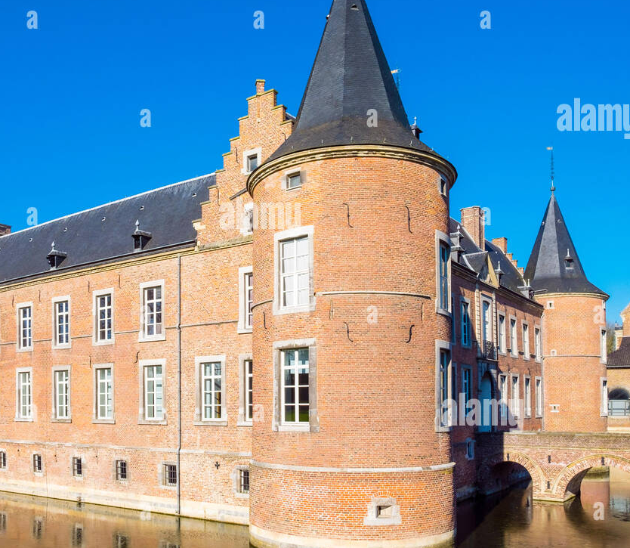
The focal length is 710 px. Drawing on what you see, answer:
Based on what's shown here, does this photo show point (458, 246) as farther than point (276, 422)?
Yes

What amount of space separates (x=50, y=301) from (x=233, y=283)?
34.8 feet

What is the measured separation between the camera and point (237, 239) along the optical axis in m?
23.2

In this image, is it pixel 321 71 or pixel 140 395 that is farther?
pixel 140 395

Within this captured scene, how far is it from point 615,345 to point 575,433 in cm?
4068

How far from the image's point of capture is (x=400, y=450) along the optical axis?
58.0 feet

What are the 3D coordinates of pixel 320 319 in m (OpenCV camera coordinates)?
(0.13, 1.13, 18.06)

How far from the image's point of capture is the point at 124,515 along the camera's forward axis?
80.7 ft

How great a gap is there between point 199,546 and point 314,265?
8.44 meters

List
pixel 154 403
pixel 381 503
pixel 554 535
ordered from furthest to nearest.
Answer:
pixel 154 403, pixel 554 535, pixel 381 503

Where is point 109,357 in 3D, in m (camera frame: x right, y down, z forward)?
(-7.89, 3.21, 26.95)

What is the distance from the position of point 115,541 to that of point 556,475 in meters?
15.8

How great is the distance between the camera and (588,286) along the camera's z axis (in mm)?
38506

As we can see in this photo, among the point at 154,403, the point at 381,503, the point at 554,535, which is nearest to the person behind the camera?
the point at 381,503

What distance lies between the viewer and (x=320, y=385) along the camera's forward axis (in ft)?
58.6

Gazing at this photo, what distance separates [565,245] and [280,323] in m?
25.3

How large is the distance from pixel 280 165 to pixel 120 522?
1304 cm

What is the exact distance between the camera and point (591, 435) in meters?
25.9

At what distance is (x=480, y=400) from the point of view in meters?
30.5

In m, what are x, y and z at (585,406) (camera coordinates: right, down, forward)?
(13.65, 6.67, 37.58)

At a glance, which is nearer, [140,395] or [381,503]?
[381,503]

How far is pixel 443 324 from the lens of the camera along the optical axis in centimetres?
1943

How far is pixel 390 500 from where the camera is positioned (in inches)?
687
